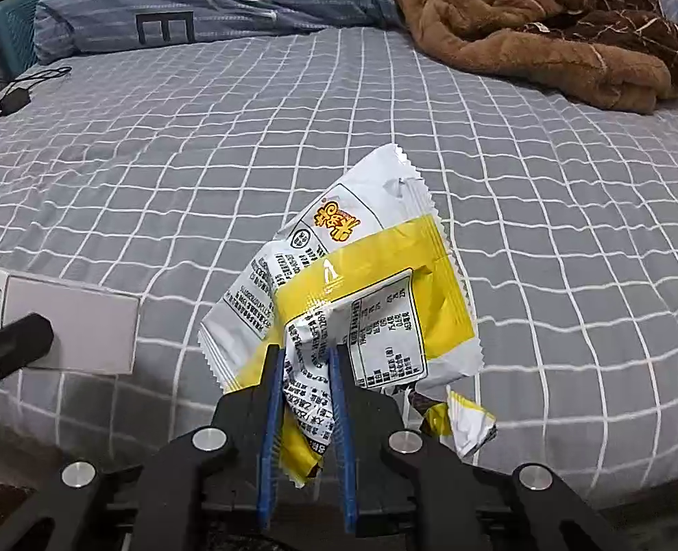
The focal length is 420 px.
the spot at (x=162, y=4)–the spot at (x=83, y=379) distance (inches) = 35.4
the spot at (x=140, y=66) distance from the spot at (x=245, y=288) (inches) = 33.0
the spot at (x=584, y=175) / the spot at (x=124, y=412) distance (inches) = 19.5
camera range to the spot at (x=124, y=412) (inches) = 9.9
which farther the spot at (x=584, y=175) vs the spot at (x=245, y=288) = spot at (x=584, y=175)
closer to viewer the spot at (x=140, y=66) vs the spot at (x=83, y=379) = spot at (x=83, y=379)
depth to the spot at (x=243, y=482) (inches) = 2.6
